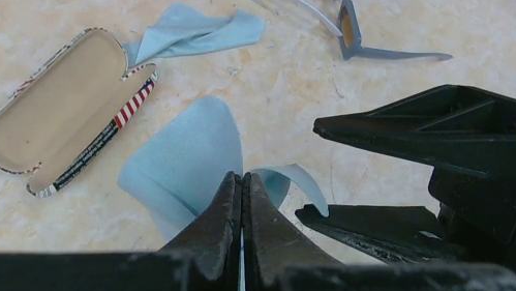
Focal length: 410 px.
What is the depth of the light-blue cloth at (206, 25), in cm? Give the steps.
Real size ≈ 13.2 cm
Edge pixels: (143, 36), (257, 17)
Size in the image = √((257 − 143)² + (36 − 17)²) = 116 px
Depth = focal length × real size ÷ size in the image = 410 × 13.2 ÷ 116 = 46.7 cm
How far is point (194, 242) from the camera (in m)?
0.085
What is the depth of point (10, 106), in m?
0.352
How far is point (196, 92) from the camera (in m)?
0.434
